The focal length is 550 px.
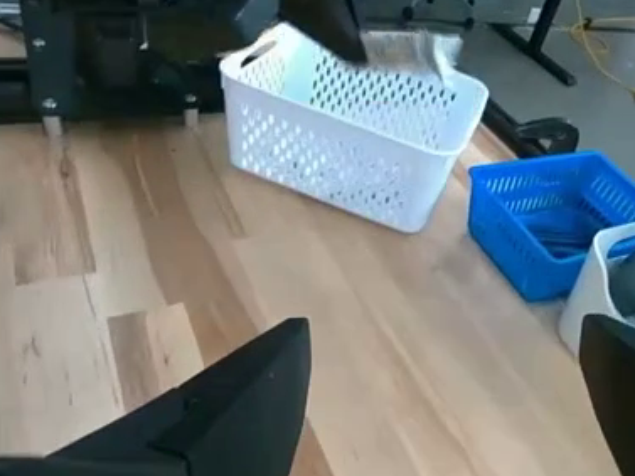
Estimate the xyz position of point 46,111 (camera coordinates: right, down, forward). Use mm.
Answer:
(-207, -98, 458)

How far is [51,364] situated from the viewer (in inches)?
12.57

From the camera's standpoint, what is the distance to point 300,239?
0.418 m

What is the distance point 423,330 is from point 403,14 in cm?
331.5

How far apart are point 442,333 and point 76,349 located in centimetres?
22.2

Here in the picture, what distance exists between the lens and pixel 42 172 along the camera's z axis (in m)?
0.436

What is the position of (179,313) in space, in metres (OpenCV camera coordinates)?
(-0.083, 0.047, 0.354)

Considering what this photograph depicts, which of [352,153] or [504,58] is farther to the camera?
[504,58]

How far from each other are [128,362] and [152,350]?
0.014 m

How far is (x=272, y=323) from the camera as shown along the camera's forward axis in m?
0.356

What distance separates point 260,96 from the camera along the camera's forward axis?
405 mm

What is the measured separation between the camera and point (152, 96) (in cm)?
49.5

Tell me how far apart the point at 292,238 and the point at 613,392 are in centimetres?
34.1

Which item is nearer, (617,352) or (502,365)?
(617,352)

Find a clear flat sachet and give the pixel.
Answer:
(403, 51)

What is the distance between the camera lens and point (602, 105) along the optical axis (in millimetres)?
2760

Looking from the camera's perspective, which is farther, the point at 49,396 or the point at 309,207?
the point at 309,207

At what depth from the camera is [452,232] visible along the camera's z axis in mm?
449
